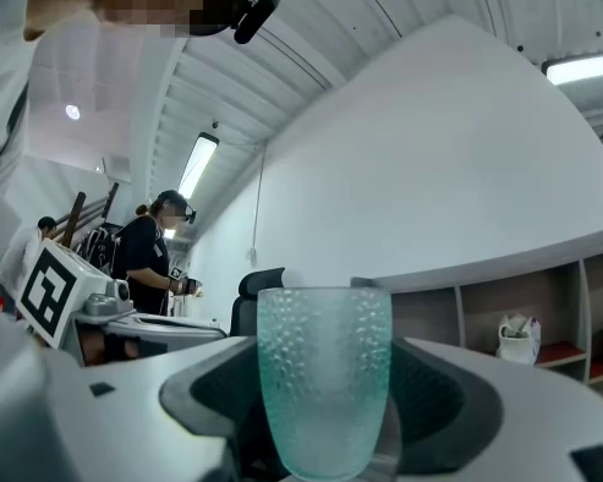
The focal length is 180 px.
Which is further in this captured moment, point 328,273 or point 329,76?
point 329,76

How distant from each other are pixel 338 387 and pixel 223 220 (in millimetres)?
2583

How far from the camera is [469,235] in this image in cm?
43.4

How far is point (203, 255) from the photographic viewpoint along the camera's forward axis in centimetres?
292.3

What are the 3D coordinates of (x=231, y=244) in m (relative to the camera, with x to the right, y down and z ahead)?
(-0.742, 0.030, 1.920)

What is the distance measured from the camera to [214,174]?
242.8 cm

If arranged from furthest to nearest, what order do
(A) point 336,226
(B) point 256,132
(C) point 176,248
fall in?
(C) point 176,248
(B) point 256,132
(A) point 336,226

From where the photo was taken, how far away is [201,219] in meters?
3.72

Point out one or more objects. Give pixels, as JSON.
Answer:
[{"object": "cup", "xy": [325, 383]}]

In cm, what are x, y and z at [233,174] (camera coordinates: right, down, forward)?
(-95.1, -91.8, 243.1)

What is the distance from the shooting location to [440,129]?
0.55 metres

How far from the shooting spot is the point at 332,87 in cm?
122.5

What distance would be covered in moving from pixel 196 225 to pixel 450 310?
4638 mm

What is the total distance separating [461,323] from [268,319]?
47.9cm

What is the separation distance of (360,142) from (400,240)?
0.58 meters

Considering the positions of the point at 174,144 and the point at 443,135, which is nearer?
the point at 443,135

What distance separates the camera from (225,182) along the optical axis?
8.546ft

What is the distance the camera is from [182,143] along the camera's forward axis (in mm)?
1869
